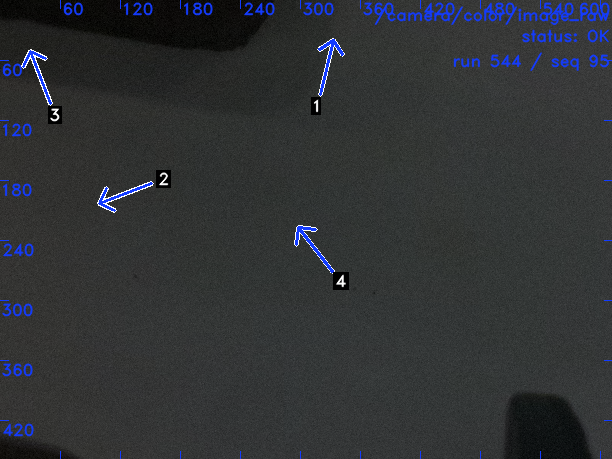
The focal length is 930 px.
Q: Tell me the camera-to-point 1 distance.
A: ~0.530m
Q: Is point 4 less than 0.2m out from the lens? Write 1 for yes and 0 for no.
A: 0
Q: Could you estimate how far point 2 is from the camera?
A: ~0.485m
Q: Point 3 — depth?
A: ~0.531m
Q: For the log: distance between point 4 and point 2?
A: ~0.103m
